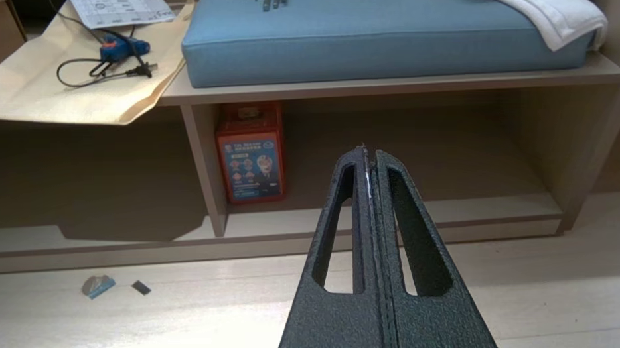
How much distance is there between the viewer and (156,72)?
779mm

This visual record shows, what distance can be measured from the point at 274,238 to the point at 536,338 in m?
0.575

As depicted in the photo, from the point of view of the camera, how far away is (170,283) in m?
0.949

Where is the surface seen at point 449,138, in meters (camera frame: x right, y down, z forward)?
(0.389, -0.100, 1.186)

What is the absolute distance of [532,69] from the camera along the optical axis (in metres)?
0.748

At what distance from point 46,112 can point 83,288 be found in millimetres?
433

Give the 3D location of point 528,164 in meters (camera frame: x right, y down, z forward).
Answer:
(0.568, -0.025, 1.089)

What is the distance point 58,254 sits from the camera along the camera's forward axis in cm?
95.3

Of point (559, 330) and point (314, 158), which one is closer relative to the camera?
point (559, 330)

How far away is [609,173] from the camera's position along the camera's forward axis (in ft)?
3.760

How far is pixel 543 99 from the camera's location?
1.008m

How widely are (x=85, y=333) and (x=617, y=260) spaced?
1.156 metres

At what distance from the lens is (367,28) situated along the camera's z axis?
2.332ft

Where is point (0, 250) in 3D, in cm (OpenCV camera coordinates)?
(-66.7, 16.7, 95.1)

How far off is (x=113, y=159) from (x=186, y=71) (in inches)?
20.16

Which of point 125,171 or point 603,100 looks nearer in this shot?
point 603,100

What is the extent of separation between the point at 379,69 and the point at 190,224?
54.7 centimetres

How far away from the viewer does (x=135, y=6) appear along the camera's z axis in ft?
3.172

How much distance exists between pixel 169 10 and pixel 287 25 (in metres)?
0.433

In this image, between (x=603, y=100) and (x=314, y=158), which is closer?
(x=603, y=100)

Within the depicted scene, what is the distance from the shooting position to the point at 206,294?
3.019 ft
